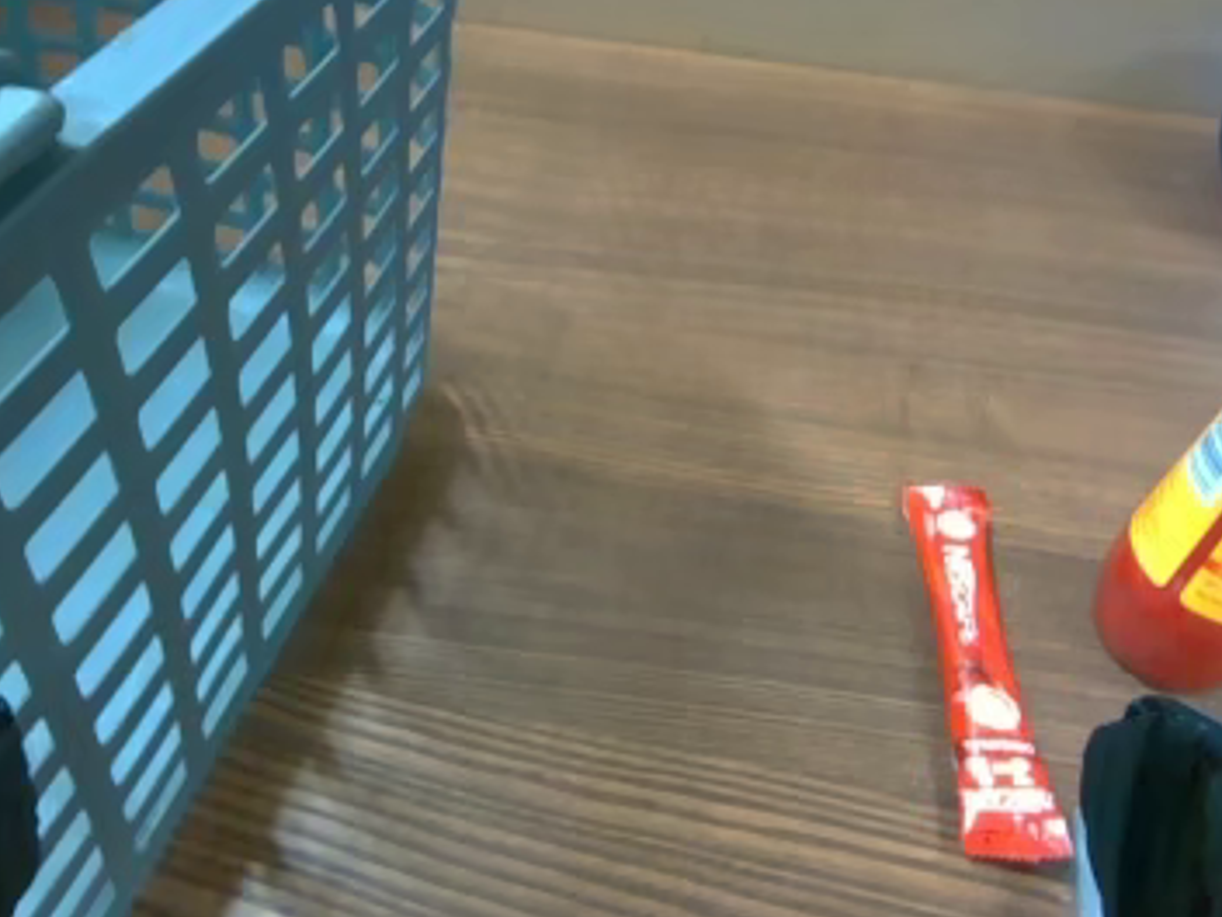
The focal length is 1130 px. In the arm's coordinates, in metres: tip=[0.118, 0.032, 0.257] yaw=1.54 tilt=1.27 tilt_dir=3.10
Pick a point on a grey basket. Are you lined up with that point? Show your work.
Grey basket: pixel (161, 251)
Going straight down, the gripper lands: below the image
Offset right in the image: about -0.079 m
Offset up in the image: about 0.126 m
Image right, in the arm's axes = (cos(yaw), sin(yaw)) = (cos(1.54), sin(1.54)) = (0.031, 1.000)
Image up, in the arm's axes = (-sin(yaw), cos(yaw)) = (-1.000, 0.031)
Move = offset right * image right + offset up * image up = -0.079 * (0.031, 1.000) + 0.126 * (-1.000, 0.031) = (-0.128, -0.075) m
New position = tip + move = (0.118, 0.032) + (-0.128, -0.075) = (-0.010, -0.043) m
Distance to move = sqrt((-0.128)^2 + (-0.075)^2) = 0.148 m
Lined up (within 0.02 m)? 0.148 >= 0.02, so no
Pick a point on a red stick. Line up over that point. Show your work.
Red stick: pixel (980, 668)
Going straight down, the gripper lands: below the image
Offset right in the image: about 0.155 m
Offset up in the image: about 0.174 m
Image right, in the arm's axes = (cos(yaw), sin(yaw)) = (cos(1.54), sin(1.54)) = (0.031, 1.000)
Image up, in the arm's axes = (-sin(yaw), cos(yaw)) = (-1.000, 0.031)
Move = offset right * image right + offset up * image up = 0.155 * (0.031, 1.000) + 0.174 * (-1.000, 0.031) = (-0.169, 0.160) m
New position = tip + move = (0.118, 0.032) + (-0.169, 0.160) = (-0.051, 0.192) m
Distance to move = sqrt((-0.169)^2 + 0.160^2) = 0.233 m
Lined up already (within 0.02 m)? 0.233 >= 0.02, so no
